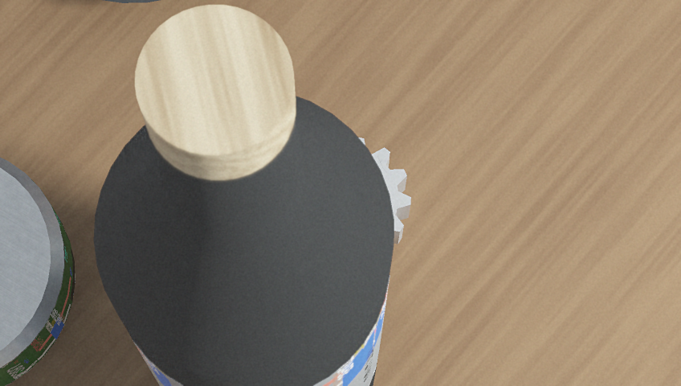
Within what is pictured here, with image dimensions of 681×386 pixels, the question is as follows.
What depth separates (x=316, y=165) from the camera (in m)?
0.397

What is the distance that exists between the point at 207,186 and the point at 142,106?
1.12 inches

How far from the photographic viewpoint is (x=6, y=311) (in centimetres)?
58.5

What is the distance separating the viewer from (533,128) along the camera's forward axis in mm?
640

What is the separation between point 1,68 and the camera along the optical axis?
25.41 inches

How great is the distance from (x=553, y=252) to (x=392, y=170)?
0.219ft

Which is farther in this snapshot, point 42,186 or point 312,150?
point 42,186

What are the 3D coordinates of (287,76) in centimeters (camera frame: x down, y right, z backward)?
(-2.2, -1.0, -32.7)

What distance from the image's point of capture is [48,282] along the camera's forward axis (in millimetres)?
588

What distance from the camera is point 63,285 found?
59.6 centimetres

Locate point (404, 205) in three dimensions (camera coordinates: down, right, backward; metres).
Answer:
(0.004, 0.023, -0.613)

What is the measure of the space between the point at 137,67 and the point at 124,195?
92mm

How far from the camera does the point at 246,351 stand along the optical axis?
418mm

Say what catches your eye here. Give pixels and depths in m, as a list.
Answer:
- bottle (242, 218): 0.368 m

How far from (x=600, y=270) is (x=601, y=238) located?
0.012 m

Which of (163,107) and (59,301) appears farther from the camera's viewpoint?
(59,301)

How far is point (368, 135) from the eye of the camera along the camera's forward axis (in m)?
0.639

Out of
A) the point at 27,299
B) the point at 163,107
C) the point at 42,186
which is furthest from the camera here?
the point at 42,186
